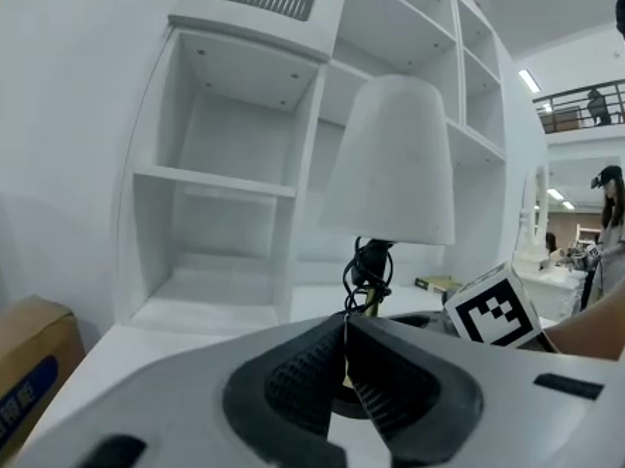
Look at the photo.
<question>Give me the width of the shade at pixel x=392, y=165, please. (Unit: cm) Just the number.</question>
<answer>11.1</answer>
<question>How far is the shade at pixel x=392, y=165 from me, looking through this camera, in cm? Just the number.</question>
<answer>17.6</answer>
